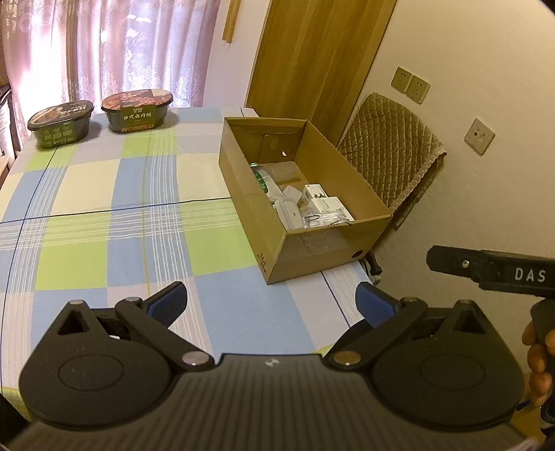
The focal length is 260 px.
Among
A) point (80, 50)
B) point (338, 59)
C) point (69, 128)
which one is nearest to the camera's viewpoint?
point (69, 128)

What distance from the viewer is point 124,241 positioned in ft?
1.321

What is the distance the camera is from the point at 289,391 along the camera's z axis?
0.160ft

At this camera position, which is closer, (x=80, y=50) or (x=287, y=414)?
(x=287, y=414)

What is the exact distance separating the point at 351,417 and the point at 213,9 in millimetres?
1709

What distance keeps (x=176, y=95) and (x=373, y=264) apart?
156.2 cm

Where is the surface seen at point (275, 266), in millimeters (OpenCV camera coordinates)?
(6, 66, 378)

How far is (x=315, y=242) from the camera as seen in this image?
0.368 metres

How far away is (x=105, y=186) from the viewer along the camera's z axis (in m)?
0.474

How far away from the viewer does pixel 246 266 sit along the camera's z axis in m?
0.433

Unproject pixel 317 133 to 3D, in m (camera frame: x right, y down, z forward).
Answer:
(0.107, -0.205, 0.573)

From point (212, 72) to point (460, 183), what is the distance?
1339 mm

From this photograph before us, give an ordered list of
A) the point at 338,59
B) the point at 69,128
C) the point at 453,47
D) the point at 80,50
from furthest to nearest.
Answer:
the point at 80,50 → the point at 338,59 → the point at 453,47 → the point at 69,128

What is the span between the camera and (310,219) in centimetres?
46.5

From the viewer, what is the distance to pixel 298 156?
66.7 cm

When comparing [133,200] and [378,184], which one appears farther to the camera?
[378,184]

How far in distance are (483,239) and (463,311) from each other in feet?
2.642

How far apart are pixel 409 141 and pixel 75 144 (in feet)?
3.405

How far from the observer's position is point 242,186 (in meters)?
0.454

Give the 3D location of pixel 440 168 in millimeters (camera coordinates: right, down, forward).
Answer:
(573, -182, 733)

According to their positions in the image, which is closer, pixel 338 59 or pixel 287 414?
pixel 287 414

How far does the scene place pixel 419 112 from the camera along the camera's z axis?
76.2cm

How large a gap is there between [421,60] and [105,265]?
109.5cm
